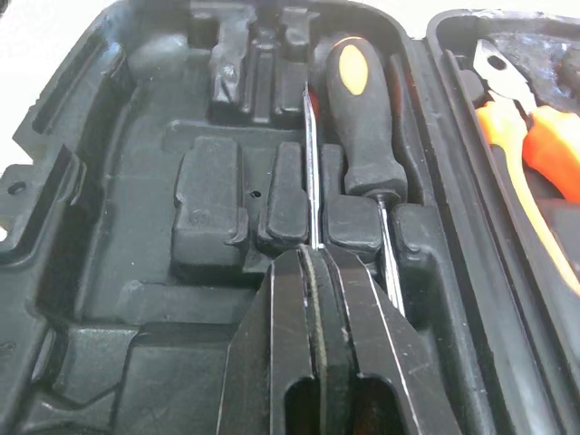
- Compare the depth of the spot at (352, 133) and the spot at (518, 323); which is closer to the camera?
= spot at (518, 323)
- Of the two, the spot at (268, 14) and the spot at (172, 408), which is closest to the camera?
= spot at (172, 408)
- Estimate the true distance between the spot at (352, 133) and the spot at (497, 181). In inches, please. Roughly is fine. Digits only.
= 2
